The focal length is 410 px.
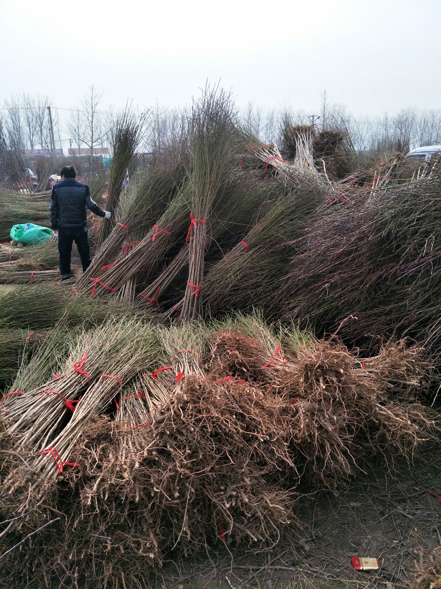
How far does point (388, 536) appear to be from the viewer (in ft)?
6.58

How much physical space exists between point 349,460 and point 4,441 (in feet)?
5.95

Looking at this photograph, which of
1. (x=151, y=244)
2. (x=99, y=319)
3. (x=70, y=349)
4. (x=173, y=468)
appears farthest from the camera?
(x=151, y=244)

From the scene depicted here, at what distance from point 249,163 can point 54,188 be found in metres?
2.56

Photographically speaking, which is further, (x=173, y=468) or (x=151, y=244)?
(x=151, y=244)

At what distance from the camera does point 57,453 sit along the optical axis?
1.93 meters

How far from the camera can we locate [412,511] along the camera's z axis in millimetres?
2125

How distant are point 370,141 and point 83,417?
16942 millimetres

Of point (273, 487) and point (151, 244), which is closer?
point (273, 487)

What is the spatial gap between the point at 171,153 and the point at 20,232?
3.52 m

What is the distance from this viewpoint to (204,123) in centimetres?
360

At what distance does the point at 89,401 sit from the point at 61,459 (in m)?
0.38

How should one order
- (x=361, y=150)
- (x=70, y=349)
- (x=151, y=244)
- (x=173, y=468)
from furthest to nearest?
1. (x=361, y=150)
2. (x=151, y=244)
3. (x=70, y=349)
4. (x=173, y=468)

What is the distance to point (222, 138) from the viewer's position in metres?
3.62

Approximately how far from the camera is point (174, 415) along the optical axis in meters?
1.89

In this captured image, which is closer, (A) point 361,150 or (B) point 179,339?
(B) point 179,339

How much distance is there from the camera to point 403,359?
2.37 metres

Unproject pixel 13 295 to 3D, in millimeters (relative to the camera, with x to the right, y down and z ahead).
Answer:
(-1615, 7, 3209)

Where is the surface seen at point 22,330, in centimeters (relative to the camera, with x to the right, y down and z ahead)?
(-143, 26, 297)

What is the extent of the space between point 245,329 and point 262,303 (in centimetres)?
52

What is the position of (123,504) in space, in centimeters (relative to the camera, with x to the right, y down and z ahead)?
(-43, 93, 183)

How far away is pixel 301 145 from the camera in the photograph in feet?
19.8

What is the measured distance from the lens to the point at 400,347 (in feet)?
7.92
